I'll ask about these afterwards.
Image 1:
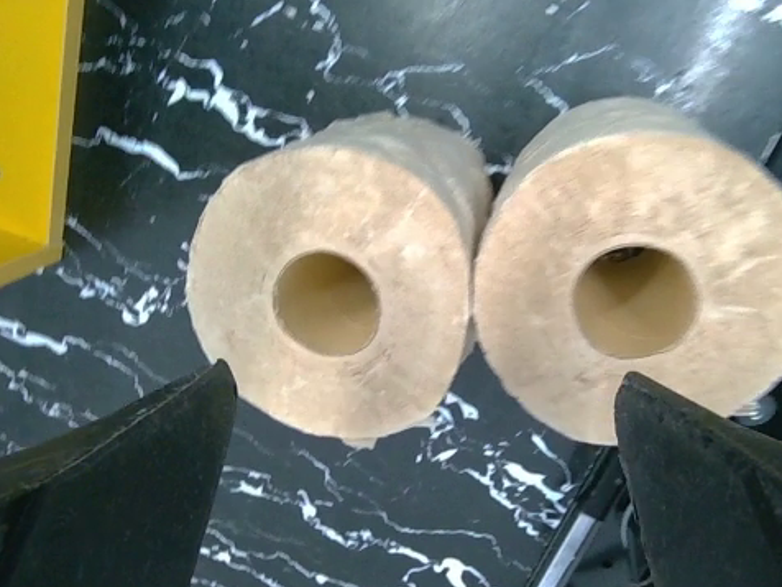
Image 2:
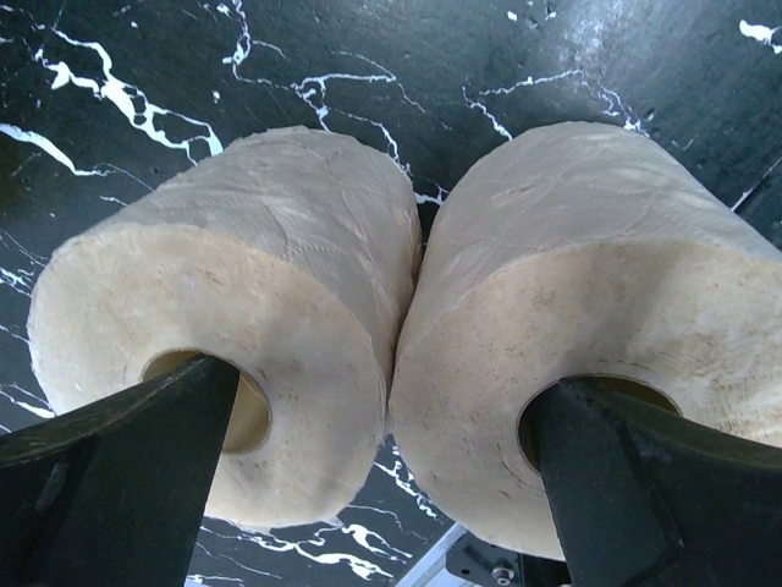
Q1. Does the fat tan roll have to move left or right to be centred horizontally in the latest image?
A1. right

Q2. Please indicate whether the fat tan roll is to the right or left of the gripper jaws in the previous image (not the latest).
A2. right

